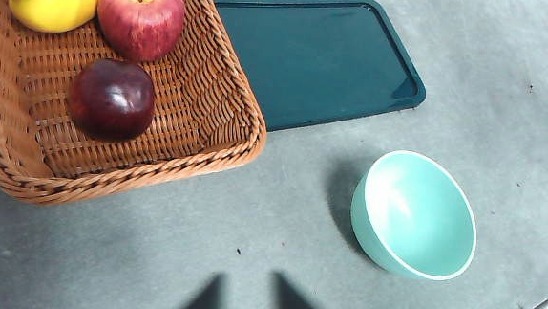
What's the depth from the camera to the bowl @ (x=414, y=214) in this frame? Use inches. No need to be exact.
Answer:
18 inches
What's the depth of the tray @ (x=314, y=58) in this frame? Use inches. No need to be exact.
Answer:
19 inches
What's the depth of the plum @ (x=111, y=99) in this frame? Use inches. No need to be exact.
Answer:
12 inches
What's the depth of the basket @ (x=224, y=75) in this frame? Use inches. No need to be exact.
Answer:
14 inches
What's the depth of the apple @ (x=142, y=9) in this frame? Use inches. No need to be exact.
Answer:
13 inches
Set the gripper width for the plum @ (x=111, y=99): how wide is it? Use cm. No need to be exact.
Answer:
6 centimeters
